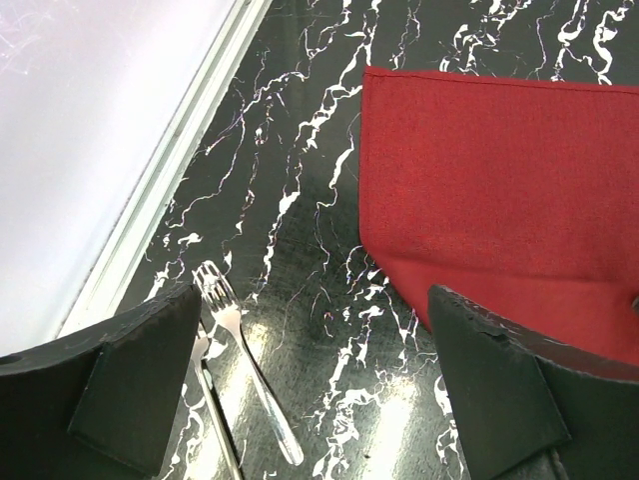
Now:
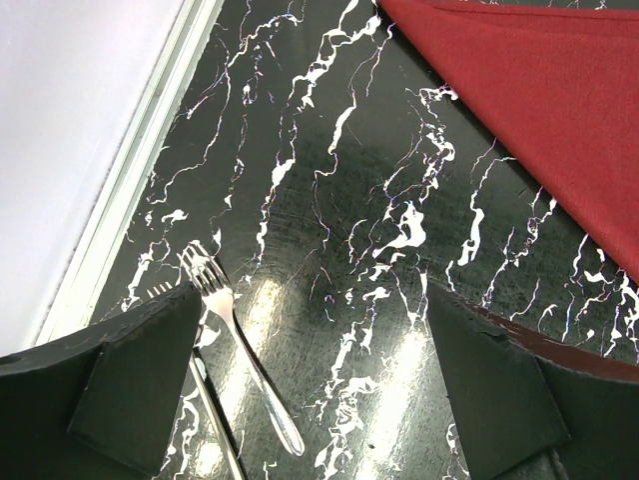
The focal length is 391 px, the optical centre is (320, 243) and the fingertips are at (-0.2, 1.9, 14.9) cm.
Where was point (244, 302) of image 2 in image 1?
[251, 317]
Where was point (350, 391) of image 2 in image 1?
[347, 402]
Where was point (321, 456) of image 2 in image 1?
[319, 465]
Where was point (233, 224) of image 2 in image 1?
[242, 247]
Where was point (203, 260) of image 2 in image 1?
[214, 278]
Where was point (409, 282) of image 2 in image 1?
[401, 302]
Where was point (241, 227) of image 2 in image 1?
[250, 250]
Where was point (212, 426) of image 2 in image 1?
[216, 436]
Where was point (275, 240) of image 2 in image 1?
[280, 262]
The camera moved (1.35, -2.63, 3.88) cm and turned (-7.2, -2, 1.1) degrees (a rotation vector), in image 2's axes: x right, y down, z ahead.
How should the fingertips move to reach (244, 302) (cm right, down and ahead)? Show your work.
Match in image 1: (251, 317)
Lens distortion: small
Corrected for the turn = (251, 317) rotated by (7.2, 2, -1.1) degrees = (267, 268)
Shift in y = 268 − 302 = -34 px
Pixels from centre = 268 − 243 = 25 px
Depth = (focal length × move down − pixels from centre × move ahead) / shift = (391 × (-2.63) − 25 × 3.88) / (-34) = (-1028.33 − 97) / (-34) = -1125.33 / (-34) = 33.1 cm
Right of the camera = (x − centre x) × depth / focal length = (244 − 320) × 33.1 / 391 = -6.4 cm
Down from the camera = (y − centre y) × depth / focal length = (302 − 243) × 33.1 / 391 = 5.0 cm
From the fingertips = (right, down, depth) − fingertips = (-6.4, 5.0, 33.1) − (-0.2, 1.9, 14.9) = (-6.2, 3.1, 18.2) cm
Would the fingertips close on that exact spot? no
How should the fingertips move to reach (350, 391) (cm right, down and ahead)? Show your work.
Match in image 1: (347, 402)
Lens distortion: small
Corrected for the turn = (347, 402) rotated by (7.2, 2, -1.1) degrees = (362, 347)
Shift in y = 347 − 391 = -44 px
Pixels from centre = 347 − 243 = 104 px
Depth = (focal length × move down − pixels from centre × move ahead) / shift = (391 × (-2.63) − 104 × 3.88) / (-44) = (-1028.33 − 403.52) / (-44) = -1431.85 / (-44) = 32.5 cm
Right of the camera = (x − centre x) × depth / focal length = (350 − 320) × 32.5 / 391 = 2.5 cm
Down from the camera = (y − centre y) × depth / focal length = (391 − 243) × 32.5 / 391 = 12.3 cm
From the fingertips = (right, down, depth) − fingertips = (2.5, 12.3, 32.5) − (-0.2, 1.9, 14.9) = (2.7, 10.4, 17.6) cm
Would the fingertips close on that exact spot? no
